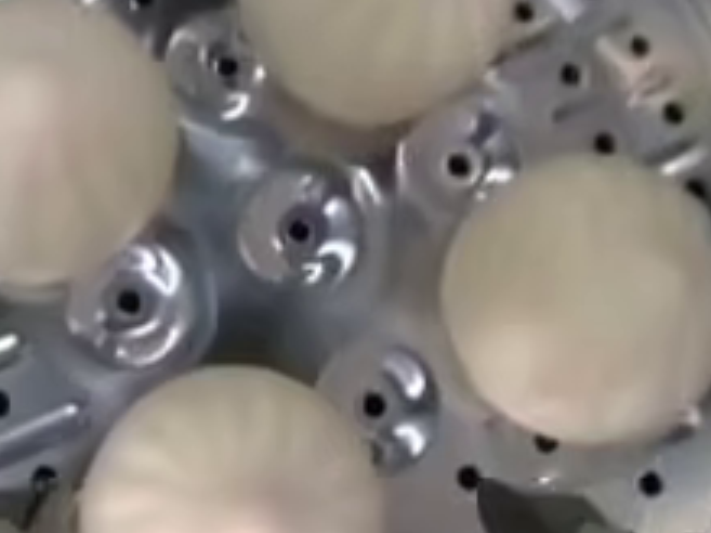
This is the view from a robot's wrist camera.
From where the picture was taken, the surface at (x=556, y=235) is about 27 centimetres away.
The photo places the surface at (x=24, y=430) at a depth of 27 centimetres.
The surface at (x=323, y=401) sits 27 centimetres from the camera.
